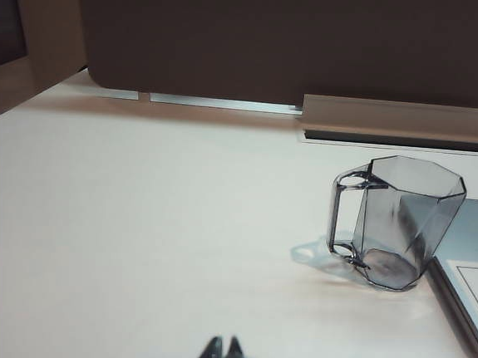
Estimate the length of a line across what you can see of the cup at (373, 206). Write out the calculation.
Physical size: about 10.0 cm
Opposite edges: (333, 185), (439, 242)
Size in the image = sqrt((439 - 333)^2 + (242 - 185)^2) = 120 px
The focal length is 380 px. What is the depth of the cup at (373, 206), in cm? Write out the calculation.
Distance from the camera = focal length * physical size / size in the image = 380 * 10.0 / 120 = 31.7 cm
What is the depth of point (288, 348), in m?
0.281
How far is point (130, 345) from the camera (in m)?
0.271
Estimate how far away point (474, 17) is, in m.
0.660
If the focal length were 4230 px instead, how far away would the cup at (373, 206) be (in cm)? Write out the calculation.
Distance from the camera = focal length * physical size / size in the image = 4230 * 10.0 / 120 = 352.5 cm
